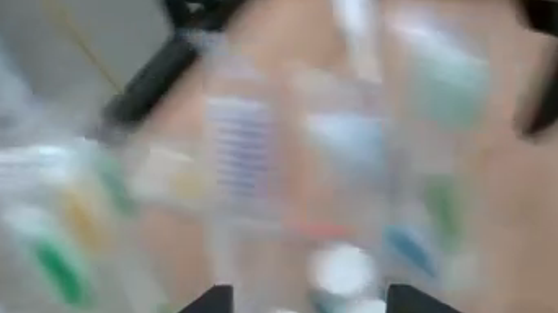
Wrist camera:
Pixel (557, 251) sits twenty-eight centimetres from the camera.
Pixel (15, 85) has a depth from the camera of twenty-two centimetres.
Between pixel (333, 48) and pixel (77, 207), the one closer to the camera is pixel (77, 207).
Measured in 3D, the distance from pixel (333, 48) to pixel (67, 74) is one hundred ninety-five centimetres.
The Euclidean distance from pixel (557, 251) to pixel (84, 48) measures two hundred twenty-seven centimetres.
